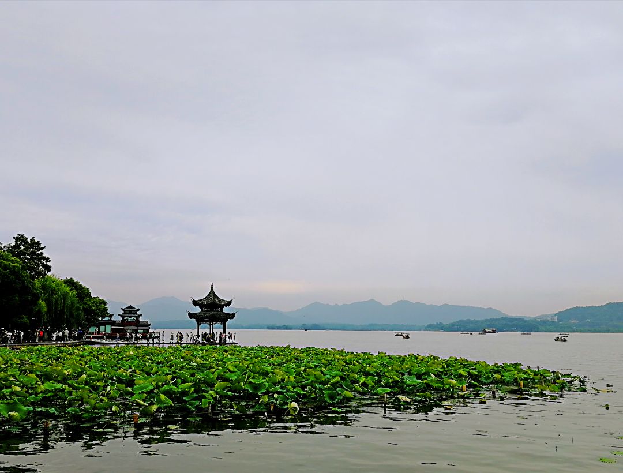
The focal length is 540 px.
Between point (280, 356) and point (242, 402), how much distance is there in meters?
6.92

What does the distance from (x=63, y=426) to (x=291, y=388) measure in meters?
4.47

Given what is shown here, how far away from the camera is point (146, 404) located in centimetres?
1005

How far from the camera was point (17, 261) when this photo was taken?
37.4 meters

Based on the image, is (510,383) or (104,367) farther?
(510,383)

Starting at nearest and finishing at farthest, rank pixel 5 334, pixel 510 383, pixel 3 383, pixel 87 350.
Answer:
pixel 3 383 < pixel 510 383 < pixel 87 350 < pixel 5 334

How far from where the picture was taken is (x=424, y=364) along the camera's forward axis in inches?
632

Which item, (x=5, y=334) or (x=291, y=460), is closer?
(x=291, y=460)

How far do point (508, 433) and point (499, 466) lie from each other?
2.47m

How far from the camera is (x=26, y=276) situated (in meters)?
37.0

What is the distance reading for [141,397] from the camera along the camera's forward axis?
992 centimetres

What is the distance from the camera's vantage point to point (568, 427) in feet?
36.5

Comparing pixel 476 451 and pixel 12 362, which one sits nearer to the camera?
pixel 476 451

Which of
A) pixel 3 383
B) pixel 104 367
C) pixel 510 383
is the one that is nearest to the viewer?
pixel 3 383

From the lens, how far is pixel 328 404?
12547mm

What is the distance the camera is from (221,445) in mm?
8992

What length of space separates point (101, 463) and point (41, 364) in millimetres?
6046

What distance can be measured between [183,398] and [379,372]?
586cm

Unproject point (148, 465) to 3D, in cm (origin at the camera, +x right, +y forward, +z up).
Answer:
(-237, 778, -332)

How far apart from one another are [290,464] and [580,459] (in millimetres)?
4723

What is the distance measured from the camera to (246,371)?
12422 millimetres

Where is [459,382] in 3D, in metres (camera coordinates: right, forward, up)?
(4.04, 14.62, -3.99)

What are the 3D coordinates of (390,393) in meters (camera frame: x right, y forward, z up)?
(2.05, 13.84, -4.06)
